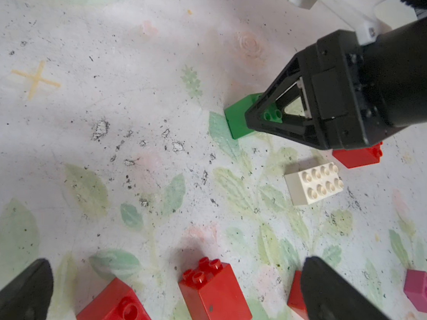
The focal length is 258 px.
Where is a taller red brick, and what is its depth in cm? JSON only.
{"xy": [215, 303], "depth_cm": 17.8}
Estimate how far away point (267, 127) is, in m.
0.22
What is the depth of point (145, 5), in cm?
26.8
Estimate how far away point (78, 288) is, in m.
0.17
